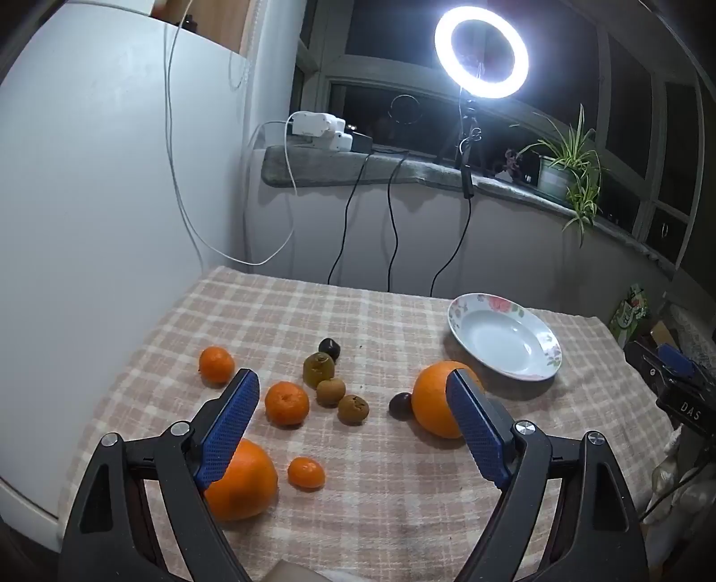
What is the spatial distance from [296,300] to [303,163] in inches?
11.19

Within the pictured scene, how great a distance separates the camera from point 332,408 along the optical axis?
24.4 cm

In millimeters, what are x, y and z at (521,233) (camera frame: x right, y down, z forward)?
(392, -150, 541)

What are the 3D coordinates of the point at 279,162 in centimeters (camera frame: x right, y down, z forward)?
(-14.3, -26.6, 48.0)

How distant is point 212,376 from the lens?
9.17 inches

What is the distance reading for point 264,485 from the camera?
13.7 centimetres

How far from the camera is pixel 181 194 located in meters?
0.311

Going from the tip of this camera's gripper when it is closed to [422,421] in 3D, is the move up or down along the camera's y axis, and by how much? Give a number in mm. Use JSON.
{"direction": "down", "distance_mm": 70}

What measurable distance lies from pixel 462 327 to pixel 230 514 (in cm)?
33.2

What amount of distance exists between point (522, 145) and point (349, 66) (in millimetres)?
896

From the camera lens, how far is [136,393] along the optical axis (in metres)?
0.204

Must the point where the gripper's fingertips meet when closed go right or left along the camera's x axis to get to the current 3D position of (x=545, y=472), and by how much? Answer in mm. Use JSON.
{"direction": "right", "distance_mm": 51}

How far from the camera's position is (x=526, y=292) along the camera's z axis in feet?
2.048

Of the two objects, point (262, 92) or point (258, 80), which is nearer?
point (258, 80)

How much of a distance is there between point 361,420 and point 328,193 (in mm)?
439

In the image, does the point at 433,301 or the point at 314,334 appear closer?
the point at 314,334

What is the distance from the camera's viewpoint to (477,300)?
0.386 meters

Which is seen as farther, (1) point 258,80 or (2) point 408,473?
(1) point 258,80

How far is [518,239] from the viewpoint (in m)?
0.550

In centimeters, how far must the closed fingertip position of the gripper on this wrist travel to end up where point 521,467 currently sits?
9.1

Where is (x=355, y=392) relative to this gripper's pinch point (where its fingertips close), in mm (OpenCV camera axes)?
(3, 59, 133)

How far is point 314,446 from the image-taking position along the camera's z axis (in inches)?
8.11

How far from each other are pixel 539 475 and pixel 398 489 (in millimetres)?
168

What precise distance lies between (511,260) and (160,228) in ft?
2.278

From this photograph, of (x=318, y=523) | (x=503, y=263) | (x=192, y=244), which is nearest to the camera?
(x=318, y=523)

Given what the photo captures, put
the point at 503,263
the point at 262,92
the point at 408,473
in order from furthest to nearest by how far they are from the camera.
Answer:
the point at 503,263 → the point at 262,92 → the point at 408,473

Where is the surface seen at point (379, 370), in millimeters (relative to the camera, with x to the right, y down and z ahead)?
(29, 79, 292)
